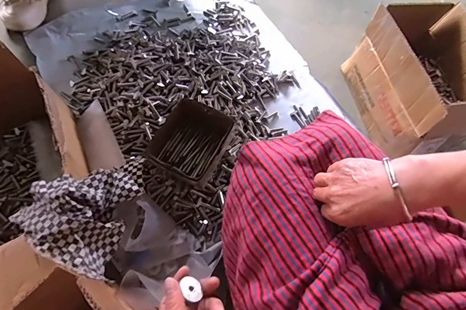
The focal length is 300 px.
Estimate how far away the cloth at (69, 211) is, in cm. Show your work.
Opposite edges: (10, 220), (143, 159)
True size: about 26.1 cm
Size in the image = sqrt((143 - 10)^2 + (220 - 159)^2) = 146 px
Distance from the camera = focal length * true size / size in the image = 300 * 26.1 / 146 = 53.6 cm
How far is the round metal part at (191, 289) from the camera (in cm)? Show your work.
Opposite edges: (190, 275), (190, 303)
True size: about 3.1 cm
Size in the image = 303 - 275 = 28 px
Distance from the camera = focal length * true size / size in the image = 300 * 3.1 / 28 = 33.2 cm
